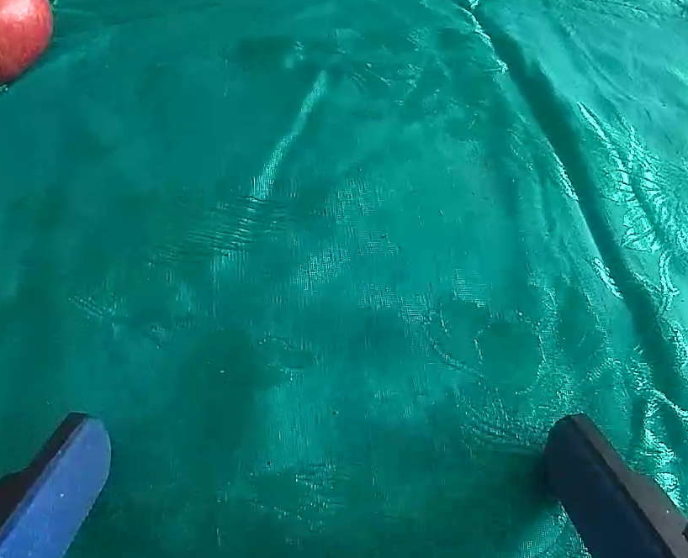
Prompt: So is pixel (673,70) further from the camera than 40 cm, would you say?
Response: Nope

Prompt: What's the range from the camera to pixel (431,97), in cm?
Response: 18.8 cm

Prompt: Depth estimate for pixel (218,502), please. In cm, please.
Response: 10.3 cm

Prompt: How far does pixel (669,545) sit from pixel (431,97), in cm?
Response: 16.9 cm

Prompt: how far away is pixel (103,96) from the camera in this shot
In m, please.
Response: 0.188 m

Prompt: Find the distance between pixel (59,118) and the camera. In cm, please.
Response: 18.0 cm

